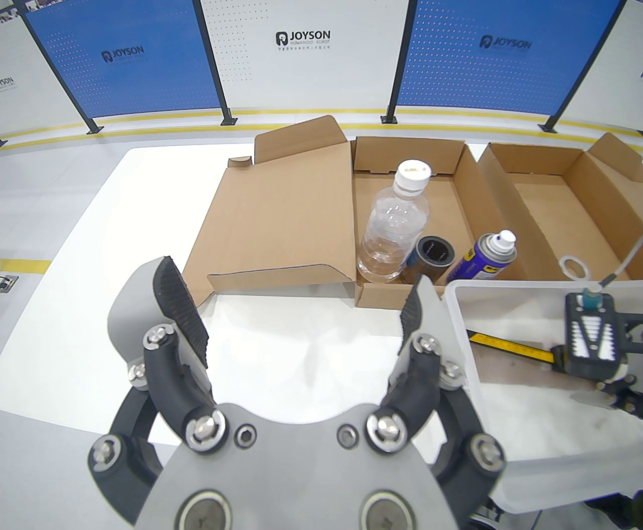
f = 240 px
Give me the range from the camera to the translucent plastic bin at (x=459, y=321).
About 23.5 cm.
What is the depth value of the white counter at (x=76, y=281)?
About 39.3 cm.
Distance, the translucent plastic bin at (x=459, y=321) to the black cylinder at (x=433, y=253)?
About 11.7 cm.
Depth to the spot at pixel (x=289, y=73), please.
About 190.1 cm.
Measure the white counter at (x=76, y=281) to the blue spray can at (x=485, y=256), straight line.
About 61.9 cm.
